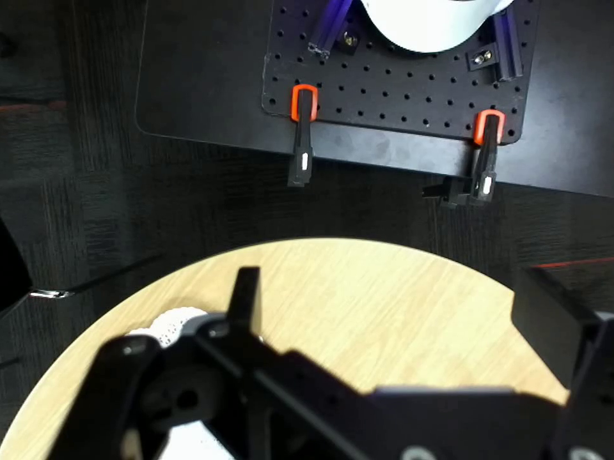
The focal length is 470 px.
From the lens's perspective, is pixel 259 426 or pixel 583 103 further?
pixel 583 103

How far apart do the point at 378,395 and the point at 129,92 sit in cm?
138.0

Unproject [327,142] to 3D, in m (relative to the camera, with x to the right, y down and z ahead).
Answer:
(0.025, -0.105, 0.559)

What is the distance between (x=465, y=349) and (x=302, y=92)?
0.390 m

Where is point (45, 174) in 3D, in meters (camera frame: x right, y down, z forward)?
(-0.739, -0.156, 1.311)

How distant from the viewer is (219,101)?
0.545 metres

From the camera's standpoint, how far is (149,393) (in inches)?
3.82

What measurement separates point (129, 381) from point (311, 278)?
510 millimetres

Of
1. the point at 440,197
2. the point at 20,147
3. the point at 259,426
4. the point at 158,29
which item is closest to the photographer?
the point at 259,426

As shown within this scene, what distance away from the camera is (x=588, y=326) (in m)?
0.125

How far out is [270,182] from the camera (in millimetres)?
1342

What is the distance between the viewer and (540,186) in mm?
572

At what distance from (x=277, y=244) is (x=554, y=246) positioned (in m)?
1.125

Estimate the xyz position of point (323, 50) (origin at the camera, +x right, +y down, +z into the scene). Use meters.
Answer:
(0.018, -0.204, 0.534)

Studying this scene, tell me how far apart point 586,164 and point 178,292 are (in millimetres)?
524

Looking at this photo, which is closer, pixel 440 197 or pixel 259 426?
pixel 259 426

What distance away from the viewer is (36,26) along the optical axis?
1276 mm

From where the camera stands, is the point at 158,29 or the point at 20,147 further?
the point at 20,147

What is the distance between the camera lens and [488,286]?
2.026 feet

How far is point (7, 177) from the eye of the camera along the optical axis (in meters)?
1.305

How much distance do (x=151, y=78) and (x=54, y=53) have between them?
96.2 cm

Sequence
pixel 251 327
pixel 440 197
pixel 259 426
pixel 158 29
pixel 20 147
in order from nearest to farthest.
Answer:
pixel 259 426 → pixel 251 327 → pixel 158 29 → pixel 440 197 → pixel 20 147

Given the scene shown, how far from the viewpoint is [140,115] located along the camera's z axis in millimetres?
538
